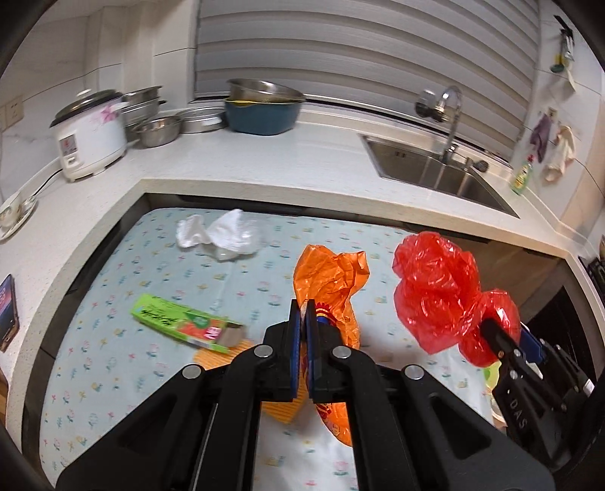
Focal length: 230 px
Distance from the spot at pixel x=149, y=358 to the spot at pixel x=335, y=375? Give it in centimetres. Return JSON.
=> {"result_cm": 28.8}
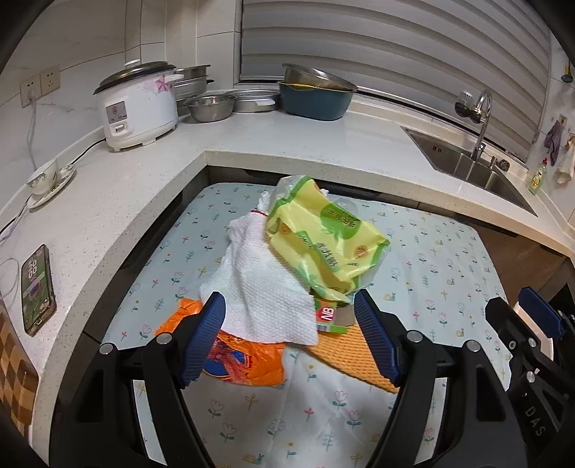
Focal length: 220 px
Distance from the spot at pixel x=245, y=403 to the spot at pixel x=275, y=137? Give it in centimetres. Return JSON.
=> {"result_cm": 53.2}
